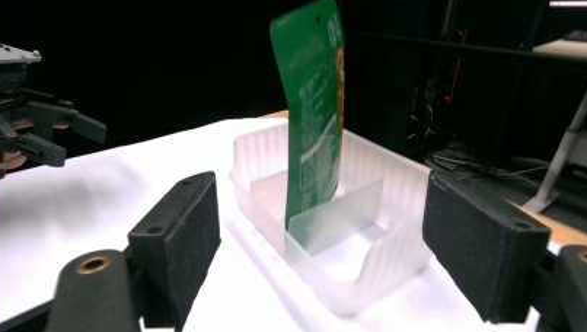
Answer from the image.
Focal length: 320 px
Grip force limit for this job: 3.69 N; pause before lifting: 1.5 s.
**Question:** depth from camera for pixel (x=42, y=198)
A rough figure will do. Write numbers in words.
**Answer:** forty-three centimetres

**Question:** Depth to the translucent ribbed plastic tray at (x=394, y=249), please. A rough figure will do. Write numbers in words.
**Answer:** twenty-four centimetres

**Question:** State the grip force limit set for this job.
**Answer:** 3.69 N

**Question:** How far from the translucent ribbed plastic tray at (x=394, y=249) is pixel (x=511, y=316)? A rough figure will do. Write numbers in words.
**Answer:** eighteen centimetres

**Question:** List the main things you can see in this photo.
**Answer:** A green packet, a translucent tray with dividers, a white-covered table, black gripper fingers, part of another mechanical device, and some cables in the dark background.

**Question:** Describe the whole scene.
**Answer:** A green packet stands upright in a translucent divided tray on a white surface, with black gripper fingers on either side in the foreground. Part of another mechanical device shows at the left edge. The background is mostly dark, with some cables and a pale furniture leg at the right.

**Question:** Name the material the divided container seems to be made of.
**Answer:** Translucent plastic

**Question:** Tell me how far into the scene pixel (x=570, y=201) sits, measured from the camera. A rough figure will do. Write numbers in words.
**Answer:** one hundred fifty-five centimetres

